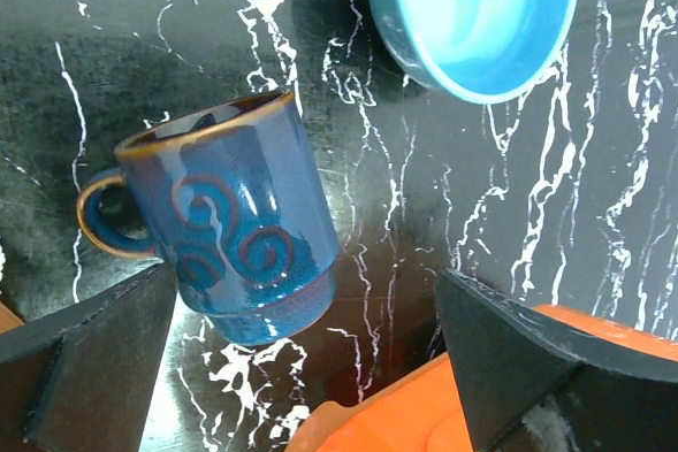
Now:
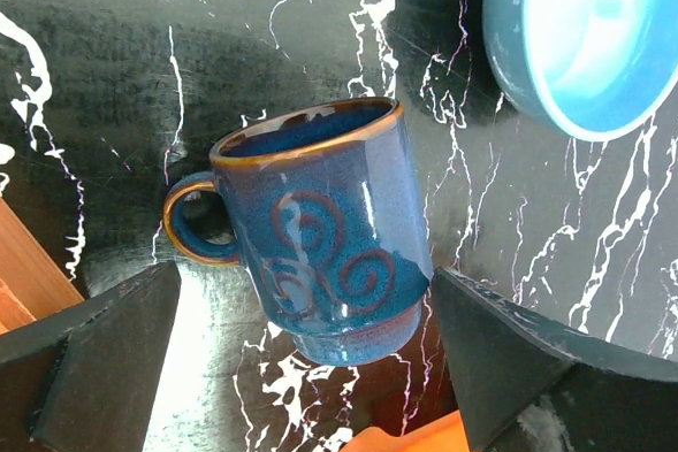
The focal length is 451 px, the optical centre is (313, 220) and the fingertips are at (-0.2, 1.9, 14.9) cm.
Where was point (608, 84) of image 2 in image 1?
[505, 47]
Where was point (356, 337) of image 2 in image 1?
[265, 313]
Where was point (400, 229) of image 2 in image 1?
[296, 206]
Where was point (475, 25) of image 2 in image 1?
[367, 7]
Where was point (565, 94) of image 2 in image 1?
[467, 61]
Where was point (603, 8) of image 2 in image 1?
out of view
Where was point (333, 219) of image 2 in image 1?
[226, 199]
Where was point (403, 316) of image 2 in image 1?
[309, 291]
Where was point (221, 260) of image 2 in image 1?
[138, 252]
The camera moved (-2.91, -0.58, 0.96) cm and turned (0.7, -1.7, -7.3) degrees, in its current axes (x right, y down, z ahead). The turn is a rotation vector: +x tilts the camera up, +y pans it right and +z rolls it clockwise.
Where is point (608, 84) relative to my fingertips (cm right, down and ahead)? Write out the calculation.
In image 1: (505, 47)
Lens distortion: small
With the camera's turn undone = (505, 47) rotated by (-0.7, 1.7, 7.3) degrees = (541, 78)
Shift in x = 541 - 608 = -67 px
Pixels from centre = 541 - 313 = 228 px
Depth = (focal length × move right - pixels from centre × move ahead) / shift = (451 × (-2.91) - 228 × 0.96) / (-67) = (-1312.41 - 218.88) / (-67) = -1531.29 / (-67) = 22.9 cm
Right of the camera ≈ 15.2 cm
Down from the camera ≈ -7.0 cm
Offset = (right, down, depth) - fingertips = (15.2, -7.0, 22.9) - (-0.2, 1.9, 14.9) = (15.4, -8.9, 8.0) cm
Between the fingers? no
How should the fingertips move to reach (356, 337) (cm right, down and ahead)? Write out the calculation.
In image 1: (265, 313)
Lens distortion: small
With the camera's turn undone = (265, 313) rotated by (-0.7, 1.7, 7.3) degrees = (267, 312)
Shift in x = 267 - 356 = -89 px
Pixels from centre = 267 - 313 = -46 px
Depth = (focal length × move right - pixels from centre × move ahead) / shift = (451 × (-2.91) - (-46) × 0.96) / (-89) = (-1312.41 - (-44.16)) / (-89) = -1268.25 / (-89) = 14.2 cm
Right of the camera = (x - centre x) × depth / focal length = (356 - 313) × 14.2 / 451 = 1.4 cm
Down from the camera = (y - centre y) × depth / focal length = (337 - 220) × 14.2 / 451 = 3.7 cm
Offset = (right, down, depth) - fingertips = (1.4, 3.7, 14.2) - (-0.2, 1.9, 14.9) = (1.6, 1.8, -0.7) cm
Between the fingers? yes
